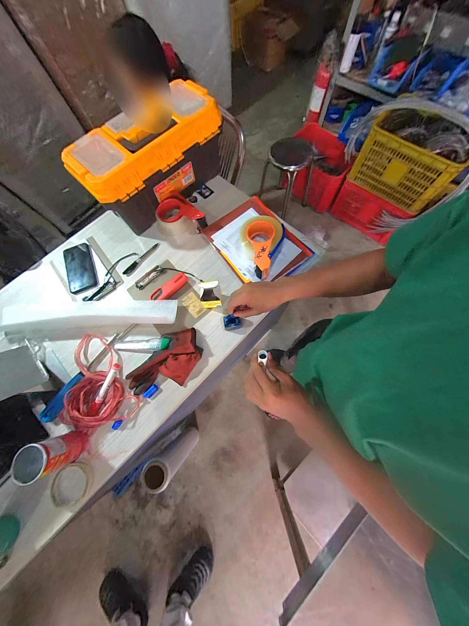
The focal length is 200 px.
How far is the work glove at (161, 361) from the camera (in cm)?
51.8
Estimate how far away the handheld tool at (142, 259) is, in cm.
63.5
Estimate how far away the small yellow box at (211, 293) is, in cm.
54.3
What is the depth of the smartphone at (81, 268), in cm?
62.9
